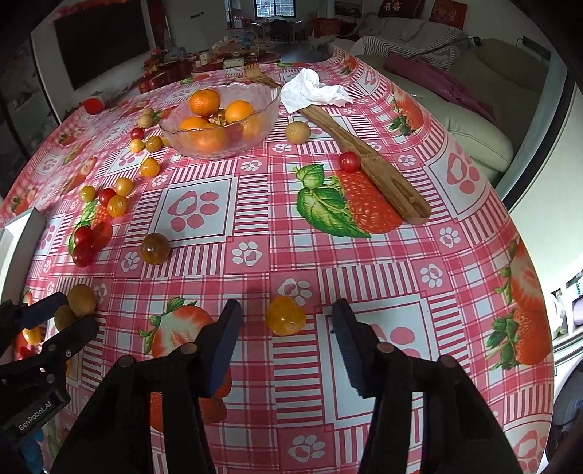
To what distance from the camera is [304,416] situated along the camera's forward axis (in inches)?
3.74

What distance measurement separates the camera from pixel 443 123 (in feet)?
1.338

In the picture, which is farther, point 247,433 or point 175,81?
point 175,81

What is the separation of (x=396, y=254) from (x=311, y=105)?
222 mm

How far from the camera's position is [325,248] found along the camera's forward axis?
14.8cm

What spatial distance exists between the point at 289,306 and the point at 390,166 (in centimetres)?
15.7

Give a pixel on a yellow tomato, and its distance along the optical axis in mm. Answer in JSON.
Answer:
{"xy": [286, 315], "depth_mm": 111}

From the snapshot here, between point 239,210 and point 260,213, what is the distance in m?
0.017

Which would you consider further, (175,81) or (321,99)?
(175,81)

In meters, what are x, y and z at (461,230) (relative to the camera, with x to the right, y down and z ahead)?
(0.142, -0.015, 0.140)

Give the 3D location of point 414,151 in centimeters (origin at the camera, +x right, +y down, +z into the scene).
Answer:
(13.5, -10.4, 19.2)

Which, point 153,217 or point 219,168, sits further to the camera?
point 219,168

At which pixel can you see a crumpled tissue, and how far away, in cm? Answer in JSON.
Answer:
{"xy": [313, 91], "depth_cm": 23.5}

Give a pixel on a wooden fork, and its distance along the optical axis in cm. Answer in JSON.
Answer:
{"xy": [368, 166], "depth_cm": 17.9}

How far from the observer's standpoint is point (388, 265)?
0.140m

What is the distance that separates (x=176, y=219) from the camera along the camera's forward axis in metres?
0.168

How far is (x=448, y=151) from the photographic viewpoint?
0.502 feet

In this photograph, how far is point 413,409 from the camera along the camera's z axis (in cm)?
9.0

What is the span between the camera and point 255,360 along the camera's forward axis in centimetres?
11.2

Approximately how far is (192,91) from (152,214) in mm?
369
